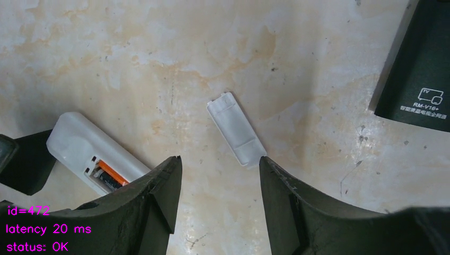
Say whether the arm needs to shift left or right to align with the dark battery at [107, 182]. For the dark battery at [107, 182], it's left.
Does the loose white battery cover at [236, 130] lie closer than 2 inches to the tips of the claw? yes
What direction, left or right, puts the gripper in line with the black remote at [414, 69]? Easy: right.
